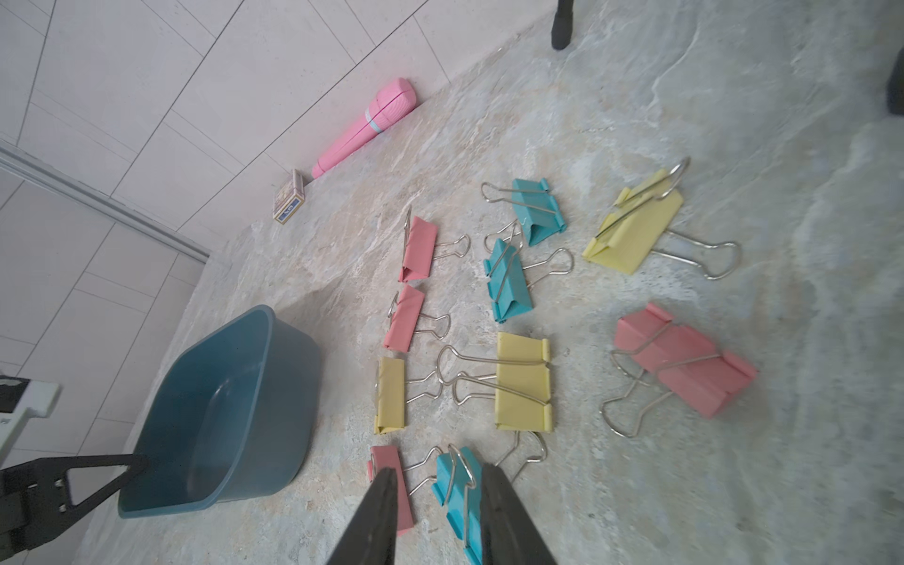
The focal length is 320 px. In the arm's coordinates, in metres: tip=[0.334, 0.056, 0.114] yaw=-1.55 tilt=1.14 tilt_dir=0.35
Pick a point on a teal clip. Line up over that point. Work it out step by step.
Teal clip: pixel (458, 495)
Where the gripper would land: (552, 498)
Offset right in the picture ≈ -0.047 m
Offset up in the picture ≈ 0.002 m
Picture right, in the arm's axes = (cos(yaw), sin(yaw)) = (cos(-1.55), sin(-1.55)) = (0.021, -1.000)
Picture up, in the arm's axes = (-sin(yaw), cos(yaw)) = (1.000, 0.021)
Move = offset right × picture right + offset up × picture up = -0.047 × (0.021, -1.000) + 0.002 × (1.000, 0.021) = (0.001, 0.047) m
Goal = tip + move = (0.334, 0.056) + (0.001, 0.047) = (0.335, 0.103) m
Length of the move = √(0.001² + 0.047²) = 0.047 m
Lined up before moving (within 0.02 m)? 0.047 ≥ 0.02, so no
